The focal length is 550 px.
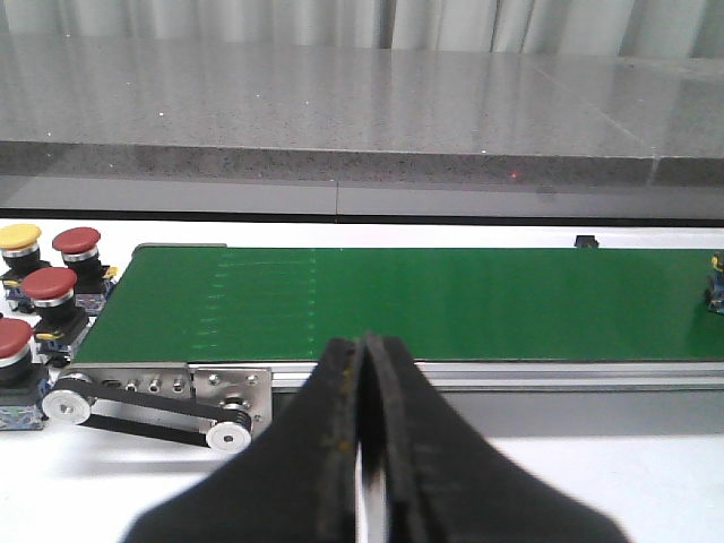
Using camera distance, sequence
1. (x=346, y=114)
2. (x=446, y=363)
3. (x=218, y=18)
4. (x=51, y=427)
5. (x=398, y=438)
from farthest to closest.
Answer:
1. (x=218, y=18)
2. (x=346, y=114)
3. (x=51, y=427)
4. (x=446, y=363)
5. (x=398, y=438)

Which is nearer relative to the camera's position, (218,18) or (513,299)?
(513,299)

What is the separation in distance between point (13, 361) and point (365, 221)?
1.351 ft

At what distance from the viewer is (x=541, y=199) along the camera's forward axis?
681mm

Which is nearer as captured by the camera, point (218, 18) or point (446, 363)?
point (446, 363)

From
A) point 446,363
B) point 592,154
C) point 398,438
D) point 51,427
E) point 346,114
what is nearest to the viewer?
point 398,438

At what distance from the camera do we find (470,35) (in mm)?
1176

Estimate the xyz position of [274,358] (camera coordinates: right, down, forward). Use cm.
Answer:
(-5.8, 7.3, 36.5)

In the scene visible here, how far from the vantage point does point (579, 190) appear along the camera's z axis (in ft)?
2.186

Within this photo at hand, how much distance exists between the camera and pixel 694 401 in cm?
44.2

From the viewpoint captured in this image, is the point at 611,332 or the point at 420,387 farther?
the point at 611,332

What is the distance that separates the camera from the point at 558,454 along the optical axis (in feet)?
1.293

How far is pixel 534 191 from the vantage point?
2.193 ft

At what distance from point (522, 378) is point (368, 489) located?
11.61 inches

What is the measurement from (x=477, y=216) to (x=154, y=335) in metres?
0.436

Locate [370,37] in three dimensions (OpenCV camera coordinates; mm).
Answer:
(16, -443, 1184)

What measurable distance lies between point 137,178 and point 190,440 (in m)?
0.382

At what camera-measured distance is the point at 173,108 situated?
0.744m

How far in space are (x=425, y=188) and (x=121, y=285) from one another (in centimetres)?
36.5

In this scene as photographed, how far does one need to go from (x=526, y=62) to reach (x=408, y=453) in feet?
3.839

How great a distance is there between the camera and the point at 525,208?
2.259ft

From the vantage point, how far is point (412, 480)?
6.8cm

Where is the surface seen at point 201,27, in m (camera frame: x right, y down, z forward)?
(-0.336, -0.457, 1.167)
